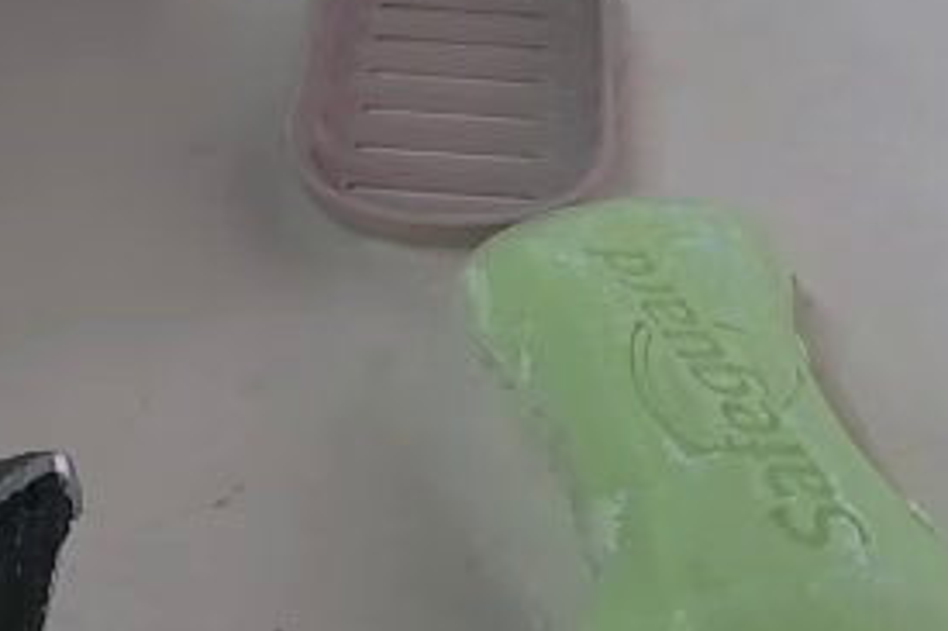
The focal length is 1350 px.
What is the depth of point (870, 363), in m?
0.203
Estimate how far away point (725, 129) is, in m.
0.248
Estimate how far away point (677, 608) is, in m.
0.149
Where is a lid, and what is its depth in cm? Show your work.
Position in the image: (453, 105)
Edges: (305, 75), (608, 75)
Apparent size = 608 - 305 = 303 px
True size ≈ 5.7 cm
Depth = focal length × true size / apparent size = 1350 × 5.7 / 303 = 25.4 cm
